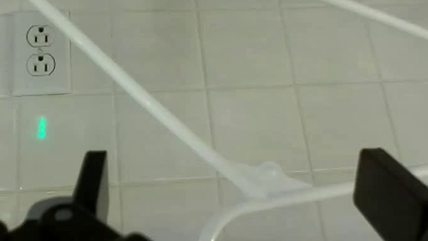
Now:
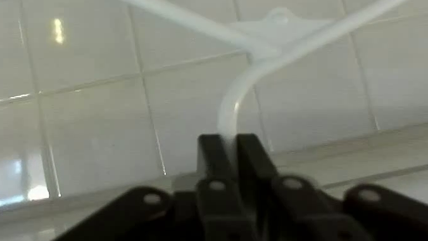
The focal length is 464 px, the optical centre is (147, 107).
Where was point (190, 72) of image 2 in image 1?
[163, 191]
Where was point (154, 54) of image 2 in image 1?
[133, 169]
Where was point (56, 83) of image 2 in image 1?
[37, 182]
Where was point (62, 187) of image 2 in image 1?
out of view
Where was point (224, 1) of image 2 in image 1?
[202, 131]
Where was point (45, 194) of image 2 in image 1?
out of view
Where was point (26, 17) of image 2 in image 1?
[21, 117]
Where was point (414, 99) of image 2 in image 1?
out of view
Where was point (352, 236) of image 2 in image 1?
on the gripper
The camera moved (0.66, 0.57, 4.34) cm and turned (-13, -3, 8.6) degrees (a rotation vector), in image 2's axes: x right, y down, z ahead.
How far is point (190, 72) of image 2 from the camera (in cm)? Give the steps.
Match in image 1: (163, 191)
Lens distortion: small
With the camera's turn undone = (163, 191) rotated by (13, 3, -8.6) degrees = (191, 80)
Shift in y = 80 - 72 = 8 px, too small to triangulate
Estimated depth ≈ 52.2 cm
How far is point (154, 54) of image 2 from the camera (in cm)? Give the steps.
Match in image 1: (133, 169)
Lens distortion: small
With the camera's turn undone = (133, 169) rotated by (13, 3, -8.6) degrees = (159, 63)
Shift in y = 63 - 54 = 9 px, too small to triangulate
Estimated depth ≈ 52.4 cm
